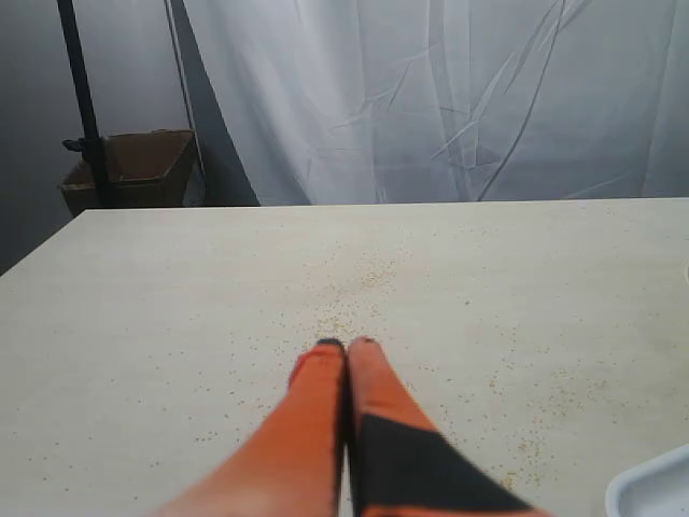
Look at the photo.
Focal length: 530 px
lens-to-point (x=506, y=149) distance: 87.1 cm
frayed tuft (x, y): Not found
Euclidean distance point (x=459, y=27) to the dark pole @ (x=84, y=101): 59.5 cm
